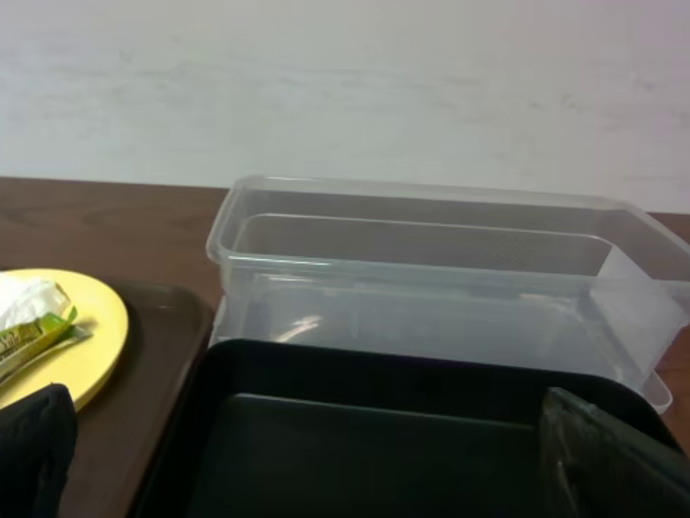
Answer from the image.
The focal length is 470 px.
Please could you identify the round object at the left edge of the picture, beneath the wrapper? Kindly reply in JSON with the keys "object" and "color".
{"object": "plate", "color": "yellow"}
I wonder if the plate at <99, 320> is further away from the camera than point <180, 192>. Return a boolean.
False
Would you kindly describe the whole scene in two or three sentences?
A dark wooden table stands against a pale wall, with an empty-looking black tray in front and a clear plastic bin behind it that has a white piece of something at its right end. On the left, a brown tray holds a yellow plate with a green wrapper and some crumpled white material on it. Dark gripper fingers are visible at the lower left and lower right edges.
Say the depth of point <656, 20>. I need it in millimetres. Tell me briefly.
Around 535 mm.
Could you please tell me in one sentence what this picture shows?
The picture shows a clear plastic bin and a black tray on a dark brown wooden table, with a yellow plate holding wrappers on a brown tray to the left.
